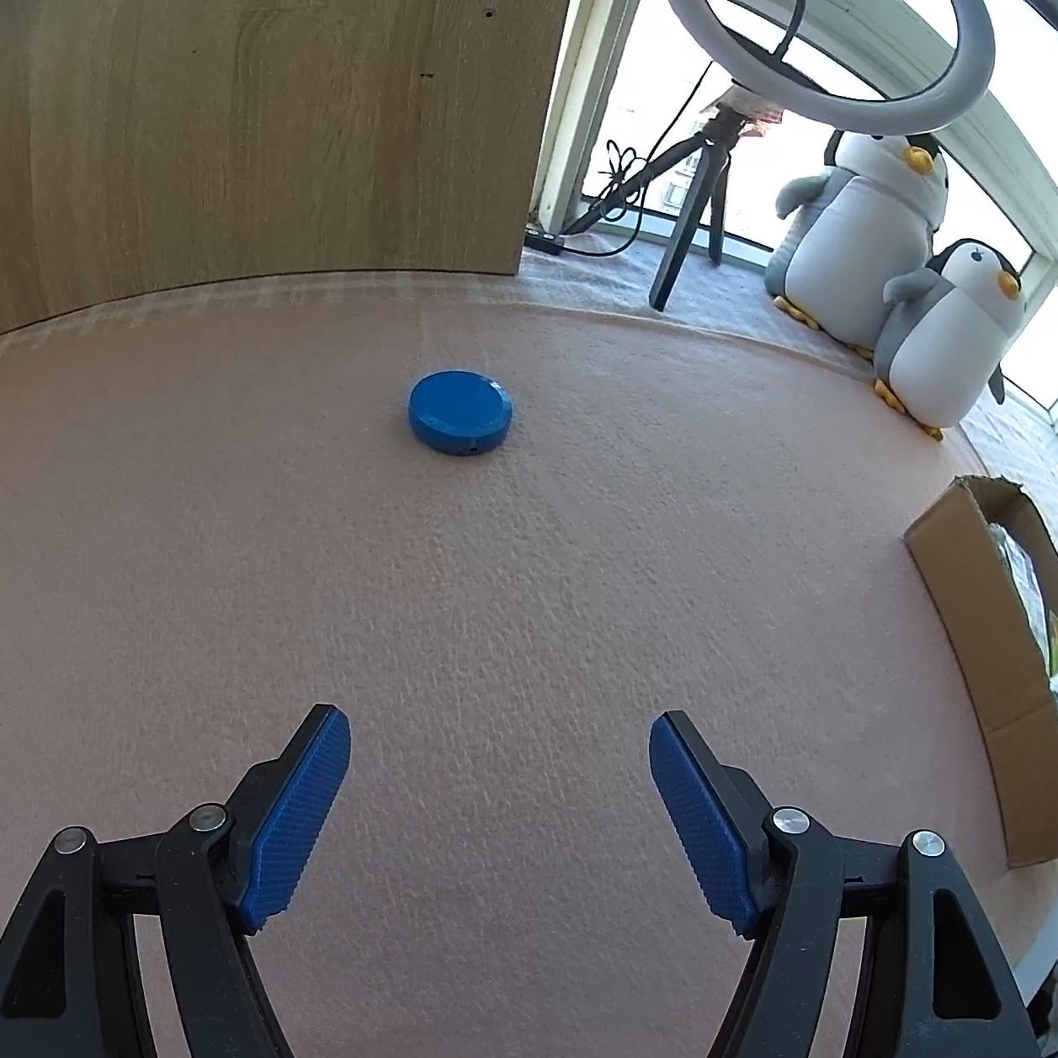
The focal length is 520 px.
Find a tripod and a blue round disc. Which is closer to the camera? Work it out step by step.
Tripod: pixel (705, 180), depth ≈ 29.8 cm
Blue round disc: pixel (457, 412), depth ≈ 23.4 cm
Depths: 23.4 < 29.8
Closer: blue round disc
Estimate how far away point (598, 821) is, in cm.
16.3
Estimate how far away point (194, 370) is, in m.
0.242
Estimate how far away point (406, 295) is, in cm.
30.7
